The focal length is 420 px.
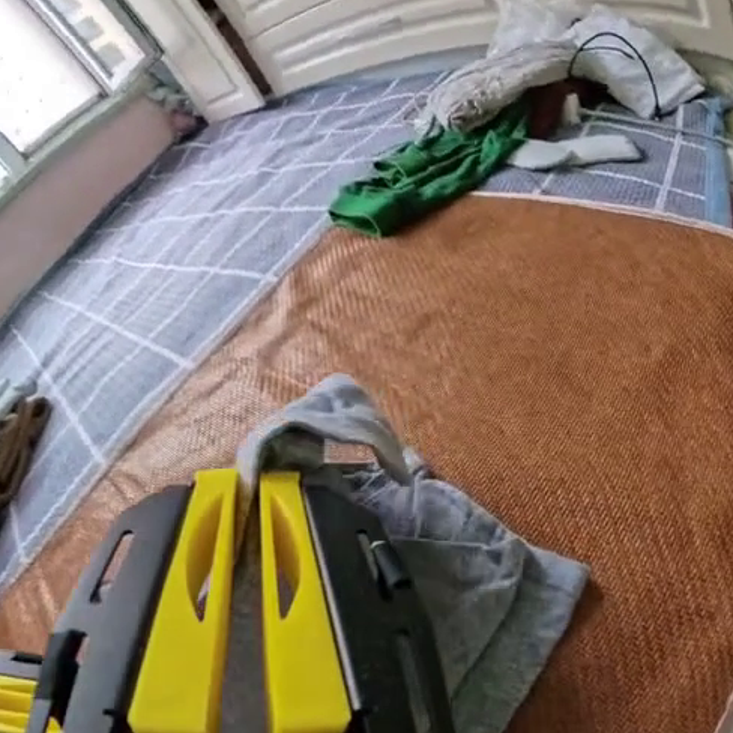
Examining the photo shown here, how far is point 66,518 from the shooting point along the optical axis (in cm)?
50.4

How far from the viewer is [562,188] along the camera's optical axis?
25.37 inches

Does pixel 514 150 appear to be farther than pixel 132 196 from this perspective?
No

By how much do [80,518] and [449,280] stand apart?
62.9 centimetres

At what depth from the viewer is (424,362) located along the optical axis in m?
0.495

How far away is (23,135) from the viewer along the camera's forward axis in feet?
5.499

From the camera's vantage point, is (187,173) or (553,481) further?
(187,173)

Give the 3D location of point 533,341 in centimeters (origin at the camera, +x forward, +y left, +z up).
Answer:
(46.2, -18.4, 3.3)

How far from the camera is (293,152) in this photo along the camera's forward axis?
124.6 centimetres

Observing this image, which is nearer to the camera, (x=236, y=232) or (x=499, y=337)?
(x=499, y=337)

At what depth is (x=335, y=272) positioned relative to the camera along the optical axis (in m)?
0.686

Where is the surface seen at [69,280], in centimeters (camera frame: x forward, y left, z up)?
(146.6, 117.4, 42.7)

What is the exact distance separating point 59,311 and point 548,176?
1.481m

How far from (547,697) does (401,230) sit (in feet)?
2.106

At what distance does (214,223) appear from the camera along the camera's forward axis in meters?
1.088

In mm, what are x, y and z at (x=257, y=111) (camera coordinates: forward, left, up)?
(1780, 422, 1194)

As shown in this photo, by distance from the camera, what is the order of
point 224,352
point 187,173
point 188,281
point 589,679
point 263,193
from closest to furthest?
point 589,679
point 224,352
point 188,281
point 263,193
point 187,173

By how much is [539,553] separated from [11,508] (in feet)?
2.873

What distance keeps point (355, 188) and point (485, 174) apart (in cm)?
23.0

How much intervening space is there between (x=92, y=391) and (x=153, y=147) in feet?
6.169

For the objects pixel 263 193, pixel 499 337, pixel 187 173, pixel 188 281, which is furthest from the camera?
pixel 187 173

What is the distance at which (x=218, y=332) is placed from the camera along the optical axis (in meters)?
0.706

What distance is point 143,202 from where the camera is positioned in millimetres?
1718
